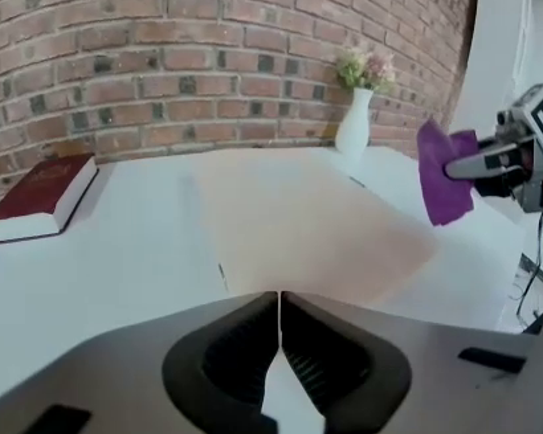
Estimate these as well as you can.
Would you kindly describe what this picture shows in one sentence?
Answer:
A white table against a brick wall holds a dark red book, a pale pinkish sheet and a white vase of flowers, while a robotic gripper on the right holds a piece of purple fabric.
Camera-to-cloth at <437, 171> range? In metres, please.
Answer:
Maybe 0.226 m.
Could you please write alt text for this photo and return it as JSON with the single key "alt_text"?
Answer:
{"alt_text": "Gripper view of a white table by a brick wall, with a book, a vase of flowers and a second gripper holding purple fabric."}
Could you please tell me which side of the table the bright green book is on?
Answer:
The book is dark red, and it's on the left.
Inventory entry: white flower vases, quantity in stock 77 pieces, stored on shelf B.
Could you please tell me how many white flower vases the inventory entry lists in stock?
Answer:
77 pieces
